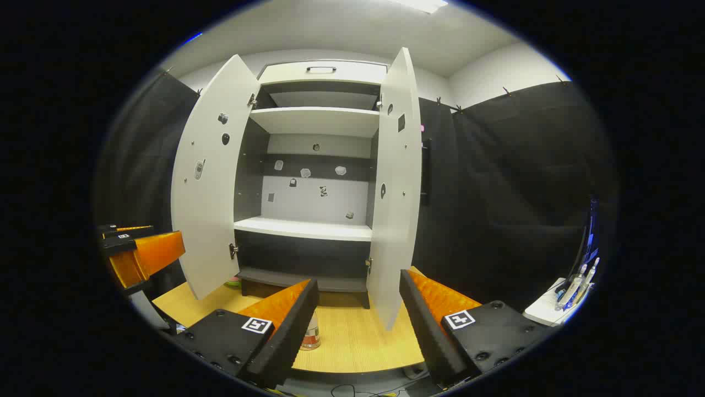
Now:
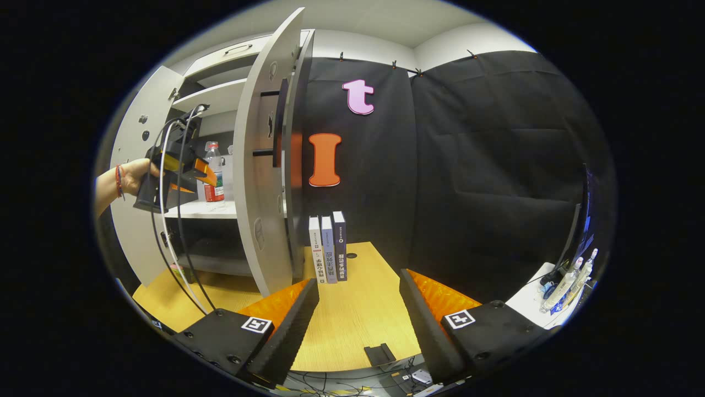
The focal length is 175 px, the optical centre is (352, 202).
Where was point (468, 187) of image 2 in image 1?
[500, 218]
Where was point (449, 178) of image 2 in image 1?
[485, 211]
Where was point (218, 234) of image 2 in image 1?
[276, 251]
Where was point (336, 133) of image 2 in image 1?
hidden
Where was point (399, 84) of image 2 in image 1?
[444, 124]
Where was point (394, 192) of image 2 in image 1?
[438, 223]
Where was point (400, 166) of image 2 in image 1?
[444, 200]
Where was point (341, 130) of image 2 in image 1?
hidden
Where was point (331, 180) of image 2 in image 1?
hidden
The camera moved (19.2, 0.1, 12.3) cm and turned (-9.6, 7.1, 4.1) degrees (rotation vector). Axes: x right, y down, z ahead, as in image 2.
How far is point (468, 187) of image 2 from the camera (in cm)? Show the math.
Same point in image 1: (500, 218)
Lens distortion: too large to triangulate
Depth by eye ≈ 73.2 cm
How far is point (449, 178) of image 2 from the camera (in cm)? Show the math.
Same point in image 1: (485, 211)
Lens distortion: too large to triangulate
Depth by eye ≈ 82.5 cm
